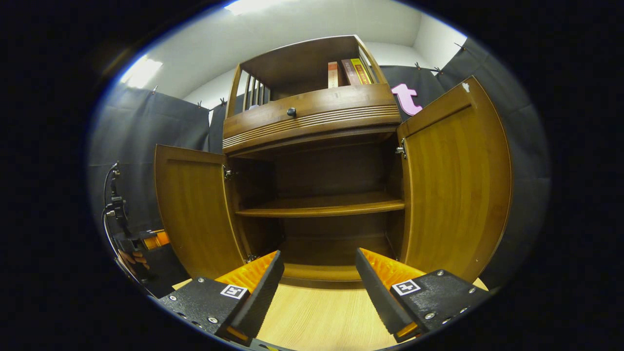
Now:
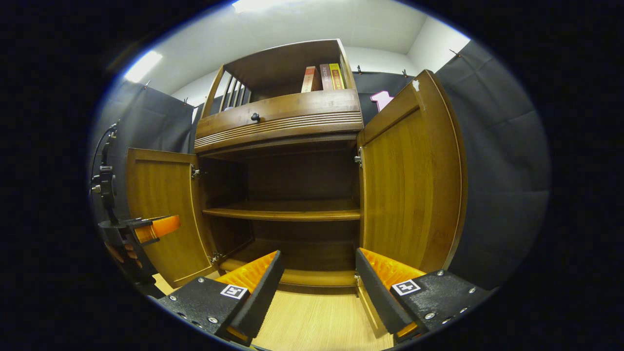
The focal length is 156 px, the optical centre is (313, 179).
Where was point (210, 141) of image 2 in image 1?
[241, 140]
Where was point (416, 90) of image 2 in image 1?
[466, 91]
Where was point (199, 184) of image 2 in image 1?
[230, 185]
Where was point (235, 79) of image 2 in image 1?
[253, 77]
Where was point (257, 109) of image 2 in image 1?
[287, 105]
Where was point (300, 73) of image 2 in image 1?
[320, 69]
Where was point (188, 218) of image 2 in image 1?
[224, 221]
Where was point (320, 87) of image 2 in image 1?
[346, 83]
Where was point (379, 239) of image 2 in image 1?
[430, 224]
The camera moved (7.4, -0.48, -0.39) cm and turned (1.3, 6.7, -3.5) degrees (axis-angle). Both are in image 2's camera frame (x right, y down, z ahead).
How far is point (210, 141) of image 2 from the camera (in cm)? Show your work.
In image 1: (241, 140)
Lens distortion: too large to triangulate
Estimated depth ~ 44.3 cm
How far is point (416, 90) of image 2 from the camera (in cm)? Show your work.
In image 1: (466, 91)
Lens distortion: too large to triangulate
Estimated depth ~ 10.8 cm
